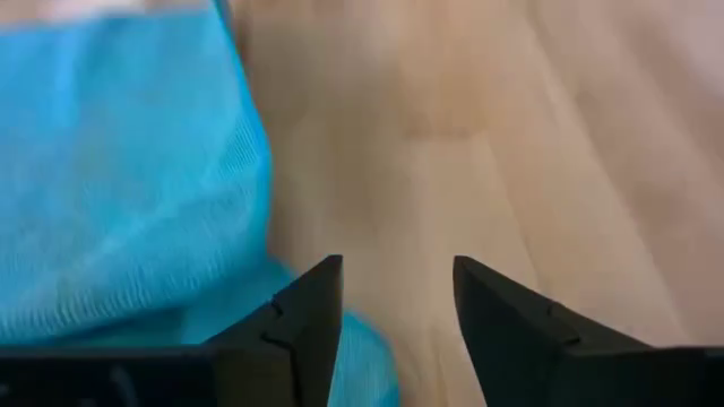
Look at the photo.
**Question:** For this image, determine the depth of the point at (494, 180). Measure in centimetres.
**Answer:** Maybe 16.9 centimetres.

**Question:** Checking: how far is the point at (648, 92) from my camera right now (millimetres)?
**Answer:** Approximately 188 millimetres.

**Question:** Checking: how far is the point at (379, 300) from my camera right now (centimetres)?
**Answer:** The depth is 14.7 centimetres.

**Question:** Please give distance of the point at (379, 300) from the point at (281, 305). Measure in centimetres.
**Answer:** Looks like 7.9 centimetres.

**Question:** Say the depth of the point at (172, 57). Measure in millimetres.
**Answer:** Approximately 232 millimetres.

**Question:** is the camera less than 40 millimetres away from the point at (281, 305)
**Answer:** no

